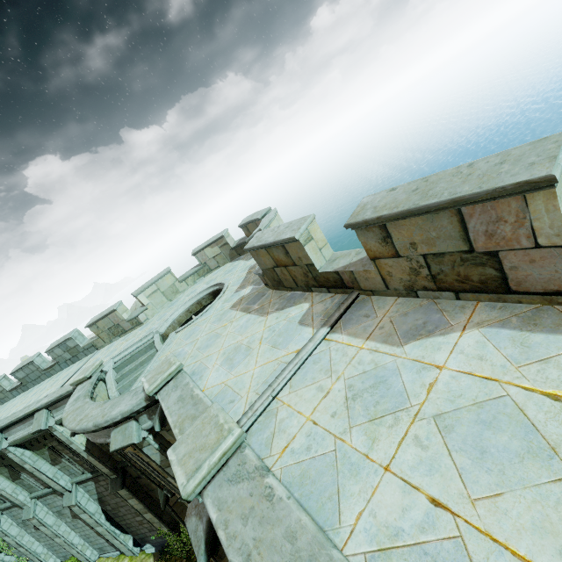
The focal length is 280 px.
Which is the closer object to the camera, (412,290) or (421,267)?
(421,267)

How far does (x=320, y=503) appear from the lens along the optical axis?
262 centimetres

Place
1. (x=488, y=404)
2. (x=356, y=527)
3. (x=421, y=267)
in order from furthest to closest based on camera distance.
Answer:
(x=421, y=267) > (x=488, y=404) > (x=356, y=527)

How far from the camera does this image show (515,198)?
258 cm

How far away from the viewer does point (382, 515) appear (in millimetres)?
2291

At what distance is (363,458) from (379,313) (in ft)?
7.35

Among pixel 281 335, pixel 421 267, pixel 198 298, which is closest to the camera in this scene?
pixel 421 267

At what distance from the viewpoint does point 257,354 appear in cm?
550

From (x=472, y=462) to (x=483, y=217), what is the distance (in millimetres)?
2250

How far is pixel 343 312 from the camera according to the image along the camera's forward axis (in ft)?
16.2

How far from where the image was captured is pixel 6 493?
15.0 meters

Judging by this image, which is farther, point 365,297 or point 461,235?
point 365,297

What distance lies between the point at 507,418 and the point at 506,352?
2.39 feet

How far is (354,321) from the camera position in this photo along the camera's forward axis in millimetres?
4633

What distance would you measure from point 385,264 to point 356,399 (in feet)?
6.56

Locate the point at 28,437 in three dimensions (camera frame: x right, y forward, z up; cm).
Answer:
(-1138, 1267, -707)

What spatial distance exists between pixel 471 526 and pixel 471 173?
3095 millimetres

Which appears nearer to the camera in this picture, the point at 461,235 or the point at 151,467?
the point at 461,235

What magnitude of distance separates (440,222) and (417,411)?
81.4 inches

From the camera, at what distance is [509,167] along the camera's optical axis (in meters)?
2.64

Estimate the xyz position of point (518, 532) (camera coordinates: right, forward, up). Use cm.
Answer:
(154, 182, -163)

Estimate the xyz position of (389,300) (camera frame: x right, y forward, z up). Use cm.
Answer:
(177, 457, -32)

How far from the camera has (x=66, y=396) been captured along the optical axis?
11.4m
